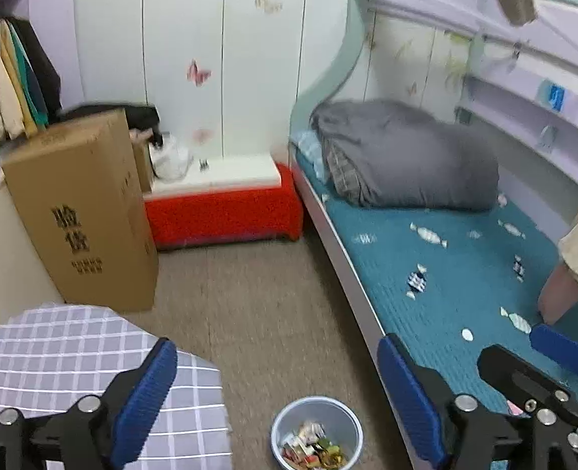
**Find the distance between the spot at pixel (114, 295) and the camera.**
Around 1179 mm.

**hey which is further back, the spot at pixel (361, 109) or the spot at pixel (132, 149)**
The spot at pixel (361, 109) is the more distant one.

**The red bench vs the spot at pixel (178, 383), which is nearer the lens?**
The spot at pixel (178, 383), it seems.

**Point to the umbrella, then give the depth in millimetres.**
I can't spot any umbrella.

**How much distance separates the camera from the teal cover at pixel (465, 285)?**
Its depth is about 919 mm.

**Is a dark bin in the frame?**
No.

**Do you see a checked grey cloth anywhere?**
Yes.

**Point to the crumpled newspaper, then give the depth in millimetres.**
I don't see any crumpled newspaper in this image.

